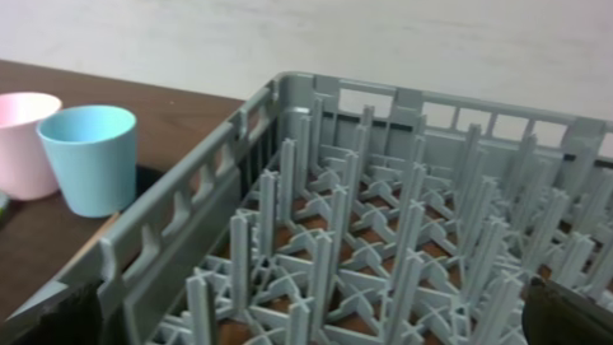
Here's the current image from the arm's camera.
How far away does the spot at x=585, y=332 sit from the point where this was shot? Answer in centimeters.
Maybe 7.1 cm.
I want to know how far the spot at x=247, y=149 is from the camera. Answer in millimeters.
Estimated at 389 mm.
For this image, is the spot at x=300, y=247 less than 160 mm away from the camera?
Nope
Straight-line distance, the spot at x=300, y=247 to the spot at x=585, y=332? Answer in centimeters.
Close to 28.6 cm.
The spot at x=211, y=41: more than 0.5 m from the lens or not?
Yep
